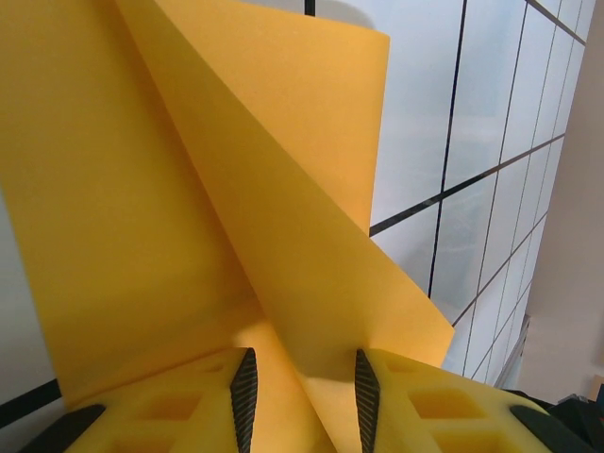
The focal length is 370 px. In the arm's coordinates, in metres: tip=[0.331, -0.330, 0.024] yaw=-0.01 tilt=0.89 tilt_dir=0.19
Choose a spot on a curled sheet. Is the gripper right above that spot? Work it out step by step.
Curled sheet: at (190, 142)
Spot straight below the gripper: (289, 356)
Offset right in the image ~ -0.021 m
Offset up in the image ~ 0.056 m
Image right, in the arm's axes = (cos(yaw), sin(yaw)) = (cos(-0.01), sin(-0.01)) = (1.000, -0.010)
Image up, in the arm's axes = (-sin(yaw), cos(yaw)) = (0.010, 1.000)
Move = offset right * image right + offset up * image up = -0.021 * (1.000, -0.010) + 0.056 * (0.010, 1.000) = (-0.020, 0.056) m
New position = tip + move = (0.331, -0.330) + (-0.020, 0.056) = (0.311, -0.274) m
Distance to move = sqrt((-0.020)**2 + 0.056**2) = 0.059 m
Lined up (within 0.02 m)? 0.059 >= 0.02, so no
